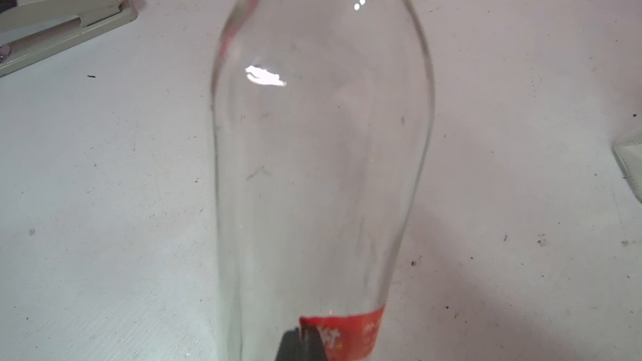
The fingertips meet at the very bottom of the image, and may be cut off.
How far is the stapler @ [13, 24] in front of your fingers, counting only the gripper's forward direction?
0.25 m

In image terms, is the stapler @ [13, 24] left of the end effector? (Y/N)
Y

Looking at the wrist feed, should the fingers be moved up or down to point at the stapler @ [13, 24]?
up

